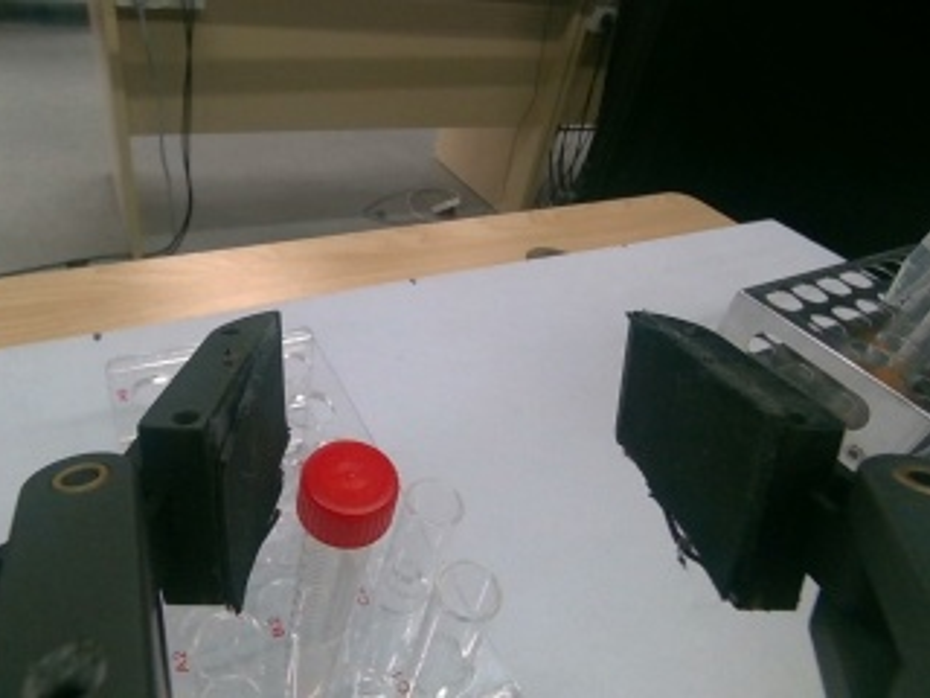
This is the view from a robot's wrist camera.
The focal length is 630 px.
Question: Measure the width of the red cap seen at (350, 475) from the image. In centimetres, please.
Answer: 2.0

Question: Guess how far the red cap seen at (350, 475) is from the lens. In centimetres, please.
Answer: 13.1

